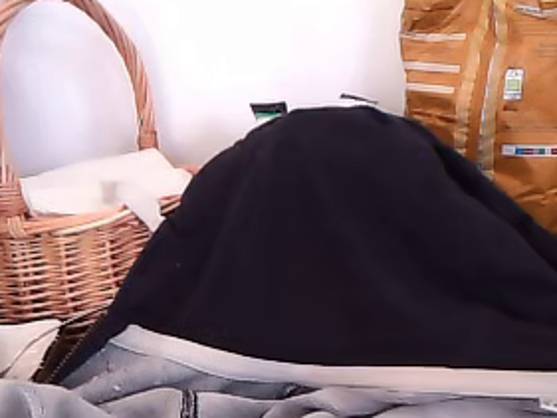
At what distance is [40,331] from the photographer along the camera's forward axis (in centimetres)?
56.4

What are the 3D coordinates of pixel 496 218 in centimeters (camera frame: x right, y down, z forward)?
(12.7, 0.6, 52.0)

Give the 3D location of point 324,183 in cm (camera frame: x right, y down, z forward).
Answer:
(2.5, -1.4, 50.1)

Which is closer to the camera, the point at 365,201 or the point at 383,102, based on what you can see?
the point at 365,201

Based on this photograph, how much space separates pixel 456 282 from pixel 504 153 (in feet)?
0.399

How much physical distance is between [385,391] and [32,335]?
22.5cm

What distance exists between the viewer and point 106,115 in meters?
0.686

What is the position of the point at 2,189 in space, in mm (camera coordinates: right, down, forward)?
(-178, -12, 588)

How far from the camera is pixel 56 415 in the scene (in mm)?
445

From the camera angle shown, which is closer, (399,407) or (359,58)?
(399,407)

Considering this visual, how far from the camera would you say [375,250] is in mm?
501

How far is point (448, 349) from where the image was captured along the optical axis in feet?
1.616

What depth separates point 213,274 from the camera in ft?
1.692

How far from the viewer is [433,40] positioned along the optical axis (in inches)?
23.87

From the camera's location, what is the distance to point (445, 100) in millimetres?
600

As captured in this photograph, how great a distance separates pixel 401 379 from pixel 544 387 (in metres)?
0.078

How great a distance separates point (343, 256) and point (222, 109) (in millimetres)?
210

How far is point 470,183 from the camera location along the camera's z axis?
0.548 meters

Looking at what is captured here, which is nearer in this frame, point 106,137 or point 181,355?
point 181,355

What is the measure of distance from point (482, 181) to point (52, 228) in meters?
0.270

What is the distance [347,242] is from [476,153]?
0.140m
